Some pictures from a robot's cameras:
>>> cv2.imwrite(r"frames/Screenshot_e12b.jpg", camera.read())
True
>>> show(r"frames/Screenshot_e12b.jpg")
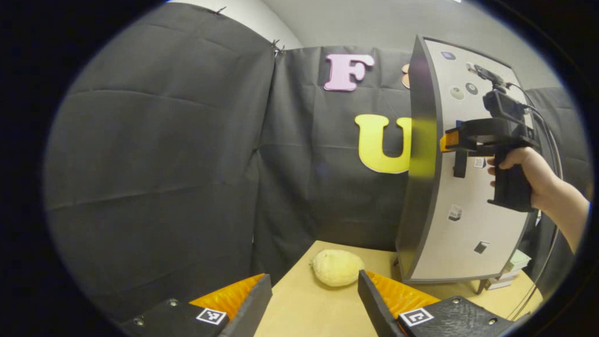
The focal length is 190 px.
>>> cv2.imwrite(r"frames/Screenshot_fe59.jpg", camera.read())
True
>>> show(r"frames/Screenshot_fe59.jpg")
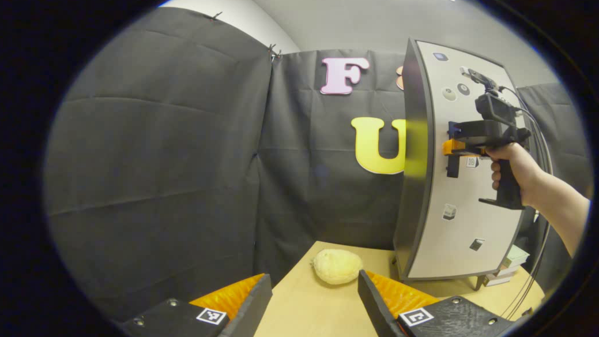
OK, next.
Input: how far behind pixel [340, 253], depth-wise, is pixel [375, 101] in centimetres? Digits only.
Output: 28.6
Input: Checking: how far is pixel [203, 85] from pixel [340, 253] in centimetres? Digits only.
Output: 103.2
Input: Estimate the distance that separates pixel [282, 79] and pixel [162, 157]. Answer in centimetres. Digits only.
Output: 88.4
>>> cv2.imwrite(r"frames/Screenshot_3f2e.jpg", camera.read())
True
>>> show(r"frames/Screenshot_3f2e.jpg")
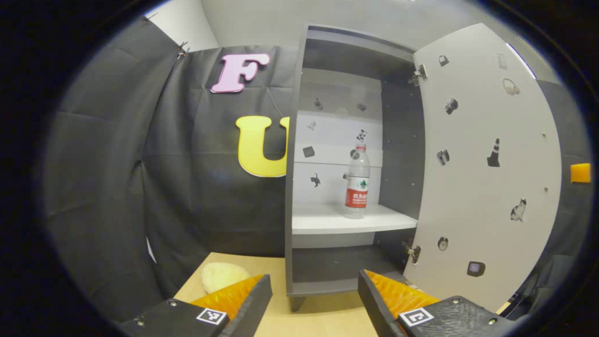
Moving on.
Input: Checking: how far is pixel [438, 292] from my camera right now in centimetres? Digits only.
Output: 25.4
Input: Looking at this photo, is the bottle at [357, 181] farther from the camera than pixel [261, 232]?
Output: no
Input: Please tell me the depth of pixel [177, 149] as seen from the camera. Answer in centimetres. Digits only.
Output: 75.9
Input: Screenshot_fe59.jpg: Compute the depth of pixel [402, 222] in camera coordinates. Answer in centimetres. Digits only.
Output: 54.8
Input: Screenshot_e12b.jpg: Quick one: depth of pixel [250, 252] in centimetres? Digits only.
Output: 89.2
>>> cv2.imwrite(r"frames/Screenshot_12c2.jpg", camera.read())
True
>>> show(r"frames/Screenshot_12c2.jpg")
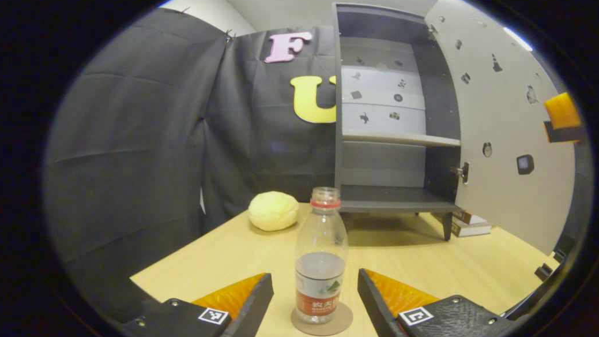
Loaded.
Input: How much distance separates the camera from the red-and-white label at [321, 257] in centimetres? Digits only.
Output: 17.7
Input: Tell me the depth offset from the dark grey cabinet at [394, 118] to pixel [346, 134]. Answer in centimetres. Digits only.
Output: -22.4
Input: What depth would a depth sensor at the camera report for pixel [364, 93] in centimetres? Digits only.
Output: 68.8
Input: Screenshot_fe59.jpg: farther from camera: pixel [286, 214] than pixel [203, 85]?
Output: yes
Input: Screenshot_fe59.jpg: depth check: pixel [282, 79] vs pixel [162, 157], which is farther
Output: pixel [282, 79]
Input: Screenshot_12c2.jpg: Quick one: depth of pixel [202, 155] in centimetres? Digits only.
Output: 92.7
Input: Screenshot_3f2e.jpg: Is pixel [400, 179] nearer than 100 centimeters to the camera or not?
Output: yes
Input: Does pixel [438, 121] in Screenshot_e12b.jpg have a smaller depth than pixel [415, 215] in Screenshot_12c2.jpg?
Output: yes
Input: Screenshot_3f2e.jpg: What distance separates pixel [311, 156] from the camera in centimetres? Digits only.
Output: 68.7
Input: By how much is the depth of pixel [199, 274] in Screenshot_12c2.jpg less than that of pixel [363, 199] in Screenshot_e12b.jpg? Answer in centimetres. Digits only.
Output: 51.6
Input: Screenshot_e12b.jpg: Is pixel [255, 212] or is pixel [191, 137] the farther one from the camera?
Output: pixel [255, 212]
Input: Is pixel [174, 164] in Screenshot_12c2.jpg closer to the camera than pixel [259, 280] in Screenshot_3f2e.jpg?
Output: no
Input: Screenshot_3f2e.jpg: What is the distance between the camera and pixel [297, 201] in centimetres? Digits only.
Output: 68.2
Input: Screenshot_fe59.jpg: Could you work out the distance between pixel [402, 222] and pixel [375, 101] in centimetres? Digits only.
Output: 71.8
